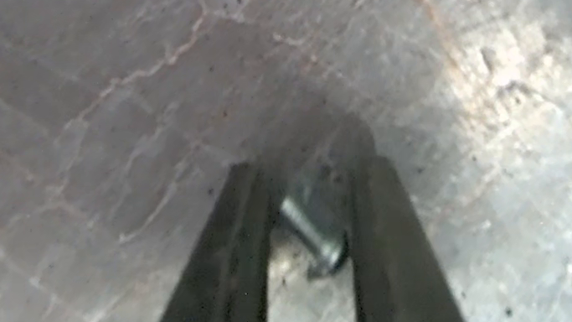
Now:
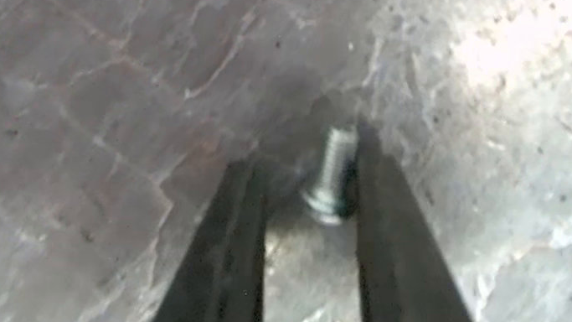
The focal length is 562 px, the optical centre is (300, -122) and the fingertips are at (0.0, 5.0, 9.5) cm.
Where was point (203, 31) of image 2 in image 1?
[138, 178]
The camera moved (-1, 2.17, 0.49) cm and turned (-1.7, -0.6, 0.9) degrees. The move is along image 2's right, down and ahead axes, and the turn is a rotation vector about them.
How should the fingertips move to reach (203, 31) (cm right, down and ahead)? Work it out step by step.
Match in image 1: (138, 178)
Lens distortion: small, but non-square pixels can throw off triangulation
Depth: about 9.3 cm
Right of the camera = (x - centre x) * depth / focal length = (203 - 300) * 9.3 / 562 = -1.6 cm
Down from the camera = (y - centre y) * depth / focal length = (31 - (-122)) * 9.3 / 562 = 2.5 cm
Offset = (right, down, depth) - fingertips = (-1.6, 2.5, 9.3) - (0.0, 5.0, 9.5) = (-1.6, -2.5, -0.2) cm
If I closed now, would that point be between the fingertips? no
